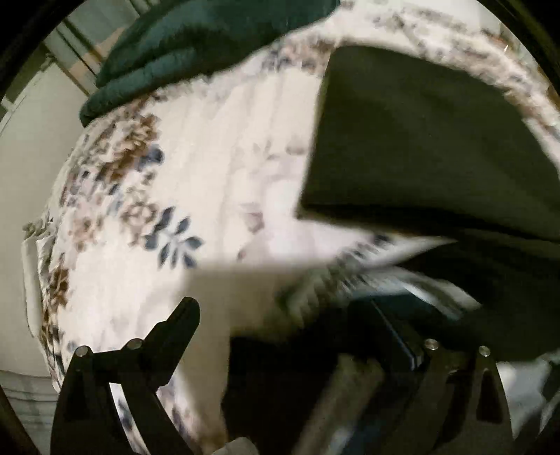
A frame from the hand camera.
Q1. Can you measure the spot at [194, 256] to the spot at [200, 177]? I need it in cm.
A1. 8.2 cm.

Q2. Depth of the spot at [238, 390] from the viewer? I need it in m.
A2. 0.126 m.

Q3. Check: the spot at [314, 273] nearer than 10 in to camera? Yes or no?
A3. Yes.

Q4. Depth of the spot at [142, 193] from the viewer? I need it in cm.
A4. 22.0 cm.

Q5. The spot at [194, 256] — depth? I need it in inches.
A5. 6.8 in.

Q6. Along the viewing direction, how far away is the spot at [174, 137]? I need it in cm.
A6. 24.1 cm.

